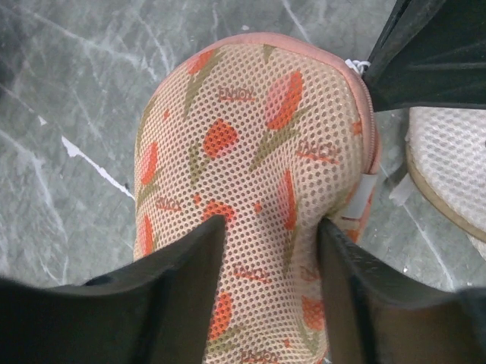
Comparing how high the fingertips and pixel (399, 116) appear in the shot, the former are lower.
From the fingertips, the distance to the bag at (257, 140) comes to 4 cm.
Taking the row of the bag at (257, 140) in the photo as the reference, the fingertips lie below it.
